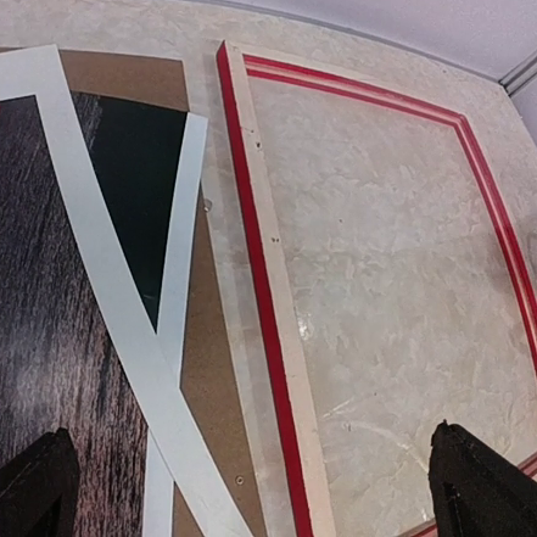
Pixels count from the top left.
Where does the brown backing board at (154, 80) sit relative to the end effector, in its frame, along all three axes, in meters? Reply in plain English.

The three-part move needed to put the fingertips on the brown backing board at (154, 80) is 0.071 metres left, 0.064 metres up and 0.278 metres forward.

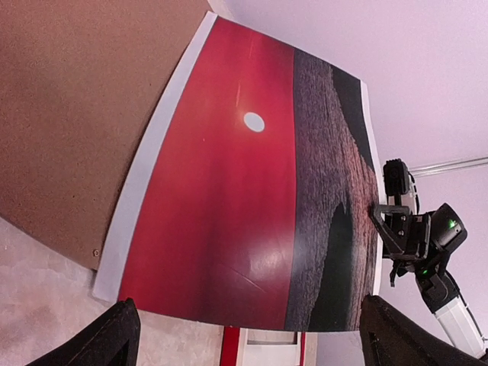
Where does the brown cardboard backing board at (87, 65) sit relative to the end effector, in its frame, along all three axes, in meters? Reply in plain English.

The three-part move needed to put the fingertips on the brown cardboard backing board at (87, 65) is 0.118 metres left, 0.094 metres up and 0.124 metres forward.

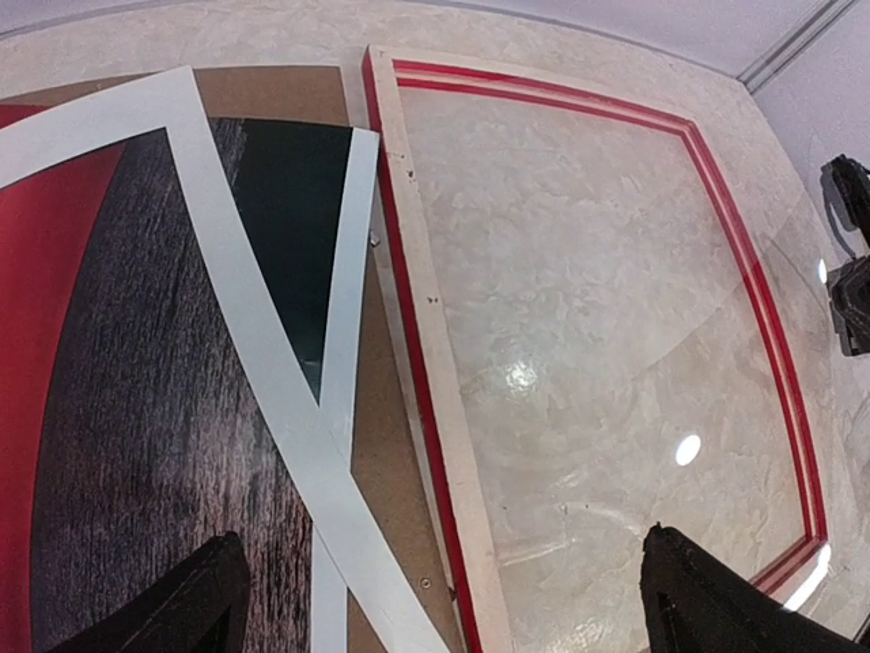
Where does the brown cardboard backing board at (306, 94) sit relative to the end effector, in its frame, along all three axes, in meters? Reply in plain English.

The three-part move needed to put the fingertips on the brown cardboard backing board at (306, 94) is 0.082 metres left, 0.100 metres up and 0.249 metres forward.

